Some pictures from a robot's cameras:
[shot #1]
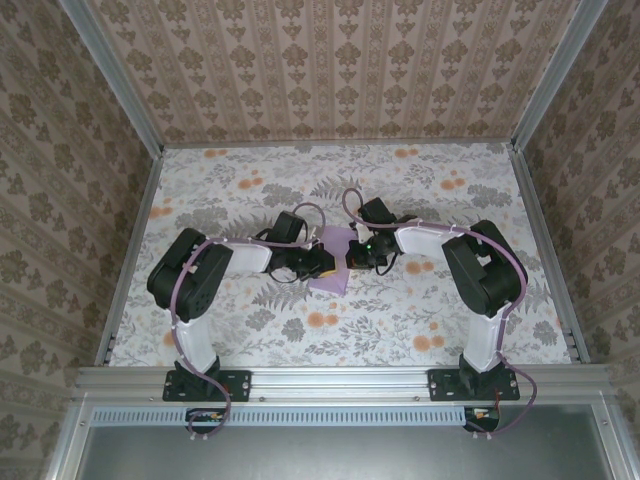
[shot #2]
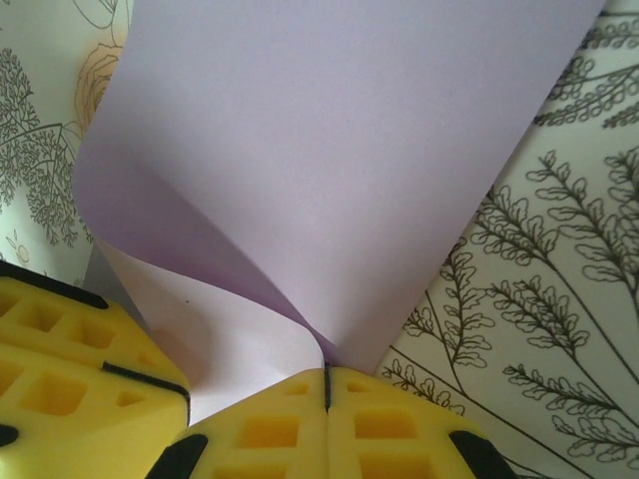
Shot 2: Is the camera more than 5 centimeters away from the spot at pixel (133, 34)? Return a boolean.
True
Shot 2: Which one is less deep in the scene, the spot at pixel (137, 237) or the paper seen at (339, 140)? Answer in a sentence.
For the spot at pixel (137, 237) versus the paper seen at (339, 140), closer to the camera is the paper seen at (339, 140).
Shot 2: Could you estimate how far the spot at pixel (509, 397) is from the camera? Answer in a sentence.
The range from the camera to the spot at pixel (509, 397) is 7.5 centimeters.
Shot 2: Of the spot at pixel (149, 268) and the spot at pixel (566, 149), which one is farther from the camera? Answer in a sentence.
Of the spot at pixel (566, 149) and the spot at pixel (149, 268), the more remote from the camera is the spot at pixel (149, 268).
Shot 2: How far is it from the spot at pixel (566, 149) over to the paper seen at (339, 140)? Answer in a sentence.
The paper seen at (339, 140) lies at a distance from the spot at pixel (566, 149) of about 4.0 centimeters.
